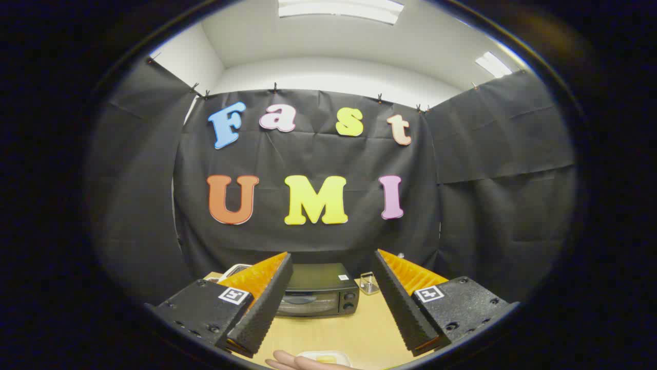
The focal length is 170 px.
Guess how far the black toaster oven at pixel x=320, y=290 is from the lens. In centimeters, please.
41.1 cm
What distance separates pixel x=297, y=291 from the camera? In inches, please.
15.7 in
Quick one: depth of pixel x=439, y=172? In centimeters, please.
104.7 cm
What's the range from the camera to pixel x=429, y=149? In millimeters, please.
1101 mm
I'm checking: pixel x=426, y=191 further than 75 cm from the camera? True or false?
true
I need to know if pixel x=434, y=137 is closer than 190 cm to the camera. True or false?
true
